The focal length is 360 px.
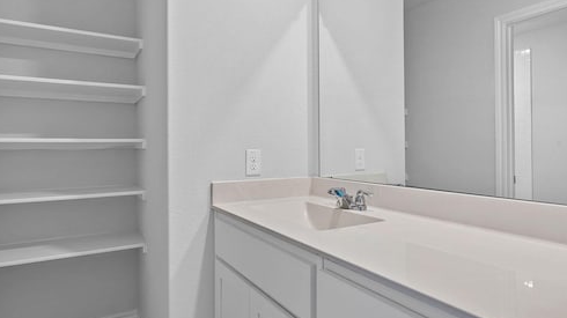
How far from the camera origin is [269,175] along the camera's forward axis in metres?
1.75

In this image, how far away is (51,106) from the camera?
2204mm

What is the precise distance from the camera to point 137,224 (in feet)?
8.02

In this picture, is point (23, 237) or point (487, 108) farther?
point (23, 237)

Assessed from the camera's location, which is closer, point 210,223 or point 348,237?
point 348,237

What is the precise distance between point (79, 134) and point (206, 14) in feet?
4.27

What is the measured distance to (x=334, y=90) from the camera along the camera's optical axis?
1758 millimetres

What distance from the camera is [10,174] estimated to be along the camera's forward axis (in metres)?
2.11

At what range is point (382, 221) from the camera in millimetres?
1254

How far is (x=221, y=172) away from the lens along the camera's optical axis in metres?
1.63

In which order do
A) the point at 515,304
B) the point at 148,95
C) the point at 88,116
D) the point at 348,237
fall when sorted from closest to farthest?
the point at 515,304, the point at 348,237, the point at 148,95, the point at 88,116

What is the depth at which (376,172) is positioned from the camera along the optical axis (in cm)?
156

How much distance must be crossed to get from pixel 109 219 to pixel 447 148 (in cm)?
211

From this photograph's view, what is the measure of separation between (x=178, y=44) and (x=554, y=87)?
1.35m

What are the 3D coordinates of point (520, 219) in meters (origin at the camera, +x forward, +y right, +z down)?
(1.04, 0.69, 0.17)

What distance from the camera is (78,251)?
200cm

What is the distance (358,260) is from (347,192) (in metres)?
0.84

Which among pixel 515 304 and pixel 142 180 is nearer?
pixel 515 304

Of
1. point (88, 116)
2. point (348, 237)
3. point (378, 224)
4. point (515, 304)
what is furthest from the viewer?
point (88, 116)

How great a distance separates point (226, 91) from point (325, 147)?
0.57m

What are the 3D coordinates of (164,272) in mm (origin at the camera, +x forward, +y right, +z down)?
(1591, -525, 500)

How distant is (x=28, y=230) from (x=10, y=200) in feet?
1.50

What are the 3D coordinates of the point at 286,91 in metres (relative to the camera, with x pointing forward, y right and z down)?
(1.79, 0.01, -0.34)
